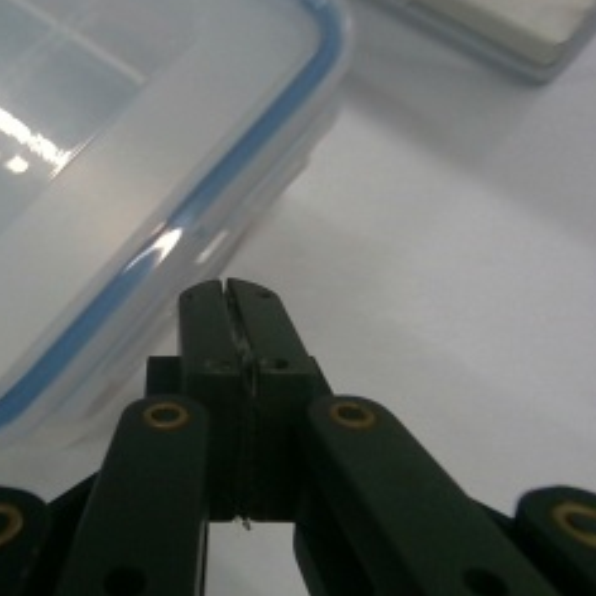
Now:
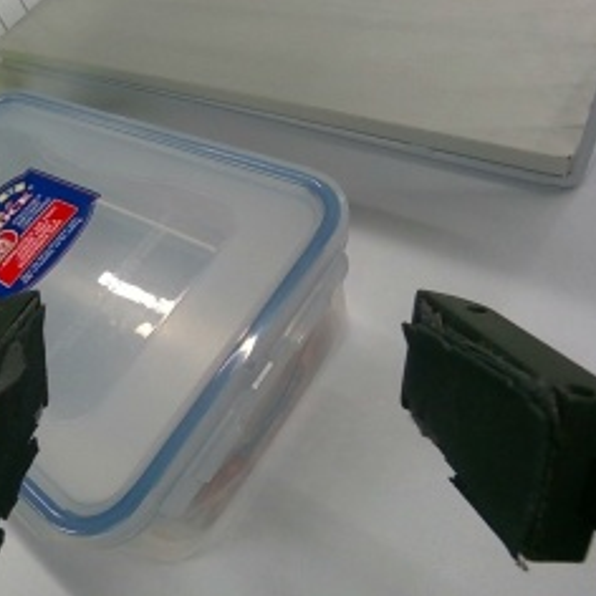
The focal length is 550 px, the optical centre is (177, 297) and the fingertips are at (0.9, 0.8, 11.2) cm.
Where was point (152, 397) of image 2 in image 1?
[44, 270]
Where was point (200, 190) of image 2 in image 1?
out of view
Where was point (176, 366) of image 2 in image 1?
[77, 236]
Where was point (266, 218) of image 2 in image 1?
[237, 35]
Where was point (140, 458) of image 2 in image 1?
[27, 347]
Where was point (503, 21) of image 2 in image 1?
out of view
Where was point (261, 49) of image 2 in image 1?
out of view
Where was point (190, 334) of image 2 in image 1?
[97, 195]
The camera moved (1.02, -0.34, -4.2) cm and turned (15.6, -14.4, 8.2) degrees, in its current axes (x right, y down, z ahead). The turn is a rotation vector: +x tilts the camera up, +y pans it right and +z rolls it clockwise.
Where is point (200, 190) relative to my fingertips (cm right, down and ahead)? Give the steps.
Match in image 1: out of view, so can't triangulate
Depth ≈ 17.3 cm
Right of the camera = (x − centre x) × depth ÷ focal length = (200 − 177) × 17.3 ÷ 550 = 0.7 cm
Down from the camera = (y − centre y) × depth ÷ focal length = (190 − 297) × 17.3 ÷ 550 = -3.4 cm
From the fingertips = (right, down, depth) − fingertips = (0.7, -3.4, 17.3) − (0.9, 0.8, 11.2) = (-0.2, -4.2, 6.1) cm
Between the fingers? no
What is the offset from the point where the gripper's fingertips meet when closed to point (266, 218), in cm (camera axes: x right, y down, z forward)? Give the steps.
Match in image 1: (237, 35)
Lens distortion: small
With the camera's turn undone = (237, 35) rotated by (-15.6, 14.4, -8.2) degrees = (345, 178)
Shift in x = 345 − 266 = 79 px
Pixels from centre = 345 − 177 = 168 px
Depth = (focal length × move right − pixels from centre × move ahead) ÷ shift = (550 × 1.02 − 168 × (-4.2)) ÷ 79 = (561 − (-705.6)) ÷ 79 = 1266.6 ÷ 79 = 16.0 cm
Right of the camera = (x − centre x) × depth ÷ focal length = (266 − 177) × 16.0 ÷ 550 = 2.6 cm
Down from the camera = (y − centre y) × depth ÷ focal length = (218 − 297) × 16.0 ÷ 550 = -2.3 cm
From the fingertips = (right, down, depth) − fingertips = (2.6, -2.3, 16.0) − (0.9, 0.8, 11.2) = (1.7, -3.1, 4.8) cm
Between the fingers? no
